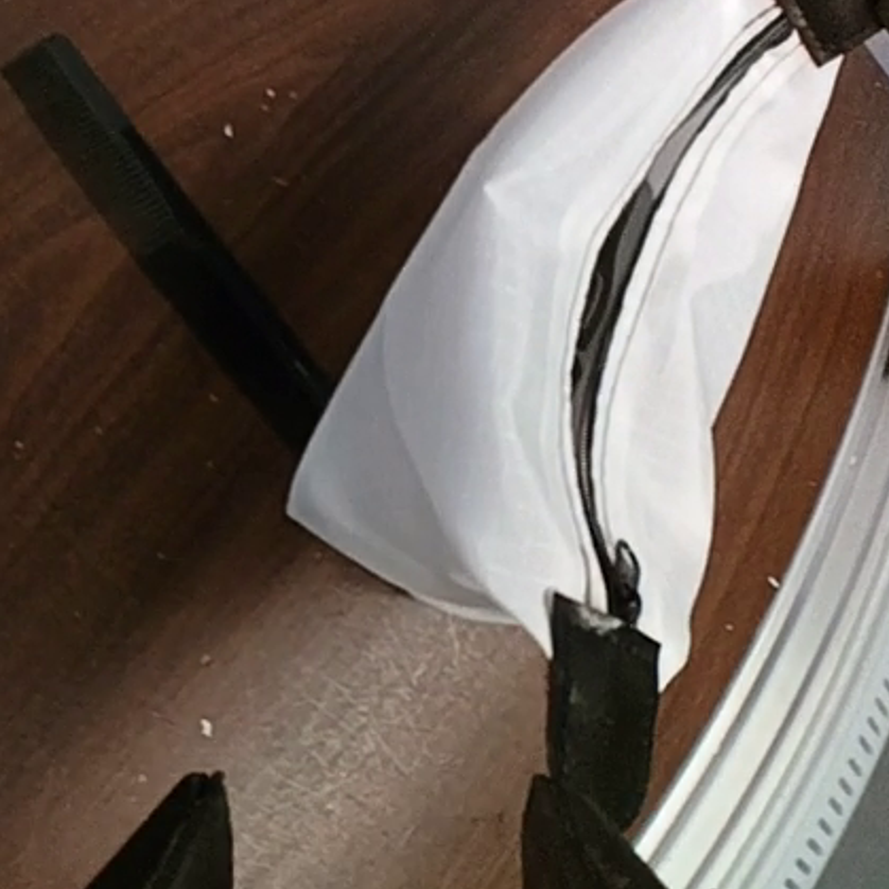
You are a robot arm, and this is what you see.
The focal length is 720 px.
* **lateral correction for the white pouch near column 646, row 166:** Right.
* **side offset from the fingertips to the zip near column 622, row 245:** 2.0 inches to the right.
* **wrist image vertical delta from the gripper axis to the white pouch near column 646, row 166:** 3.3 inches up.
